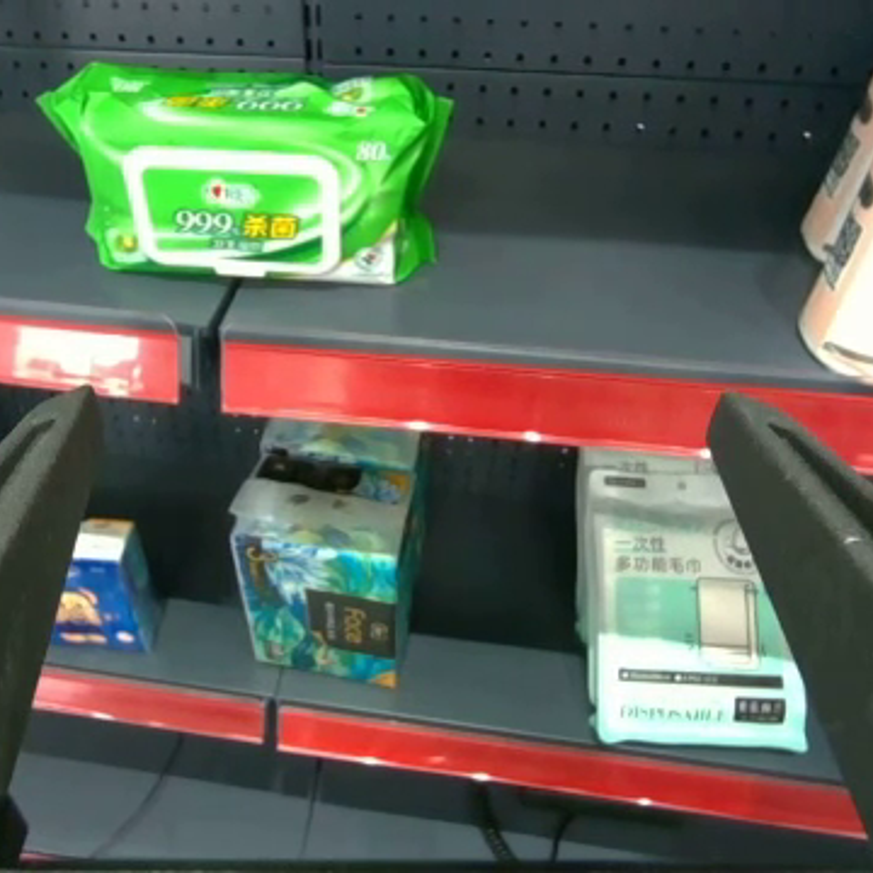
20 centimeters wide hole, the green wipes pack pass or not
yes
